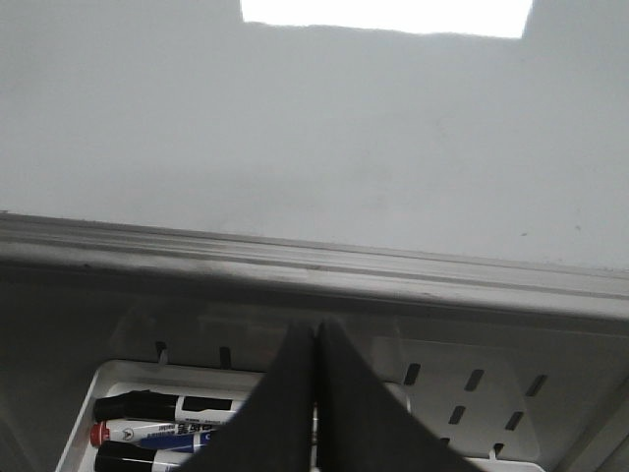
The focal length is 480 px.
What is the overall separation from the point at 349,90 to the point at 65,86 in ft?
0.39

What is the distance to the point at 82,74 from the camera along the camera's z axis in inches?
7.99

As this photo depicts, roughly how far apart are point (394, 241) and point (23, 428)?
0.35m

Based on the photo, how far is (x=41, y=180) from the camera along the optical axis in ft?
0.66

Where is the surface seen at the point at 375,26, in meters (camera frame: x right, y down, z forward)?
(0.024, -0.085, 0.205)

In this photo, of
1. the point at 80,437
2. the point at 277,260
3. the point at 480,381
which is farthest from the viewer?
the point at 480,381

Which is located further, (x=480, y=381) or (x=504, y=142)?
(x=480, y=381)

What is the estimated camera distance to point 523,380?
31.0 cm

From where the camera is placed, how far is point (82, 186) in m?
0.20

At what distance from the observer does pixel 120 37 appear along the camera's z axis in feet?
0.67

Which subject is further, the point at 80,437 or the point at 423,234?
the point at 80,437

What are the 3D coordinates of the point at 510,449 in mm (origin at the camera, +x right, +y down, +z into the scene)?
(144, 168, 364)

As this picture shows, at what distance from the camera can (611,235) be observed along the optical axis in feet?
0.65

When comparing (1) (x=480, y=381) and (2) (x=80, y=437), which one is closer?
(2) (x=80, y=437)

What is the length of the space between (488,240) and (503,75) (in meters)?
0.07

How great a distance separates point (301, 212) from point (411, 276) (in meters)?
0.05

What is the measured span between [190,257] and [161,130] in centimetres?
5.6

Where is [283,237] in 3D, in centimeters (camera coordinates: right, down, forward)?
(-1.4, 0.5, 19.6)

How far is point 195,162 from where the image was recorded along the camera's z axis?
0.661 feet

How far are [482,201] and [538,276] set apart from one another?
3.7 centimetres

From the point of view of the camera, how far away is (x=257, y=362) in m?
0.32

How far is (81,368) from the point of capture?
32.2 cm

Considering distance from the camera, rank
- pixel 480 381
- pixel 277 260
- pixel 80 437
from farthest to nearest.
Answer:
1. pixel 480 381
2. pixel 80 437
3. pixel 277 260
